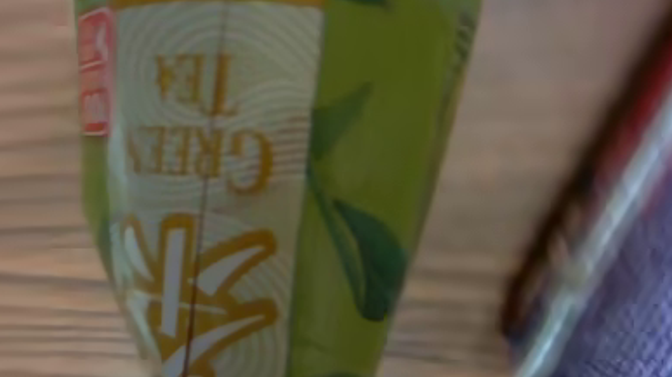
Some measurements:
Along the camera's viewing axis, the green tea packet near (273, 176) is 7 centimeters out.
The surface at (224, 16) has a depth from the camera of 7 centimeters.
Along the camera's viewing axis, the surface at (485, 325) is 15 centimeters out.
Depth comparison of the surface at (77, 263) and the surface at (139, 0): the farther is the surface at (77, 263).
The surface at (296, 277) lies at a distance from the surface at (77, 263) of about 10 centimeters.
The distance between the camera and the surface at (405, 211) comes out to 8 centimeters.
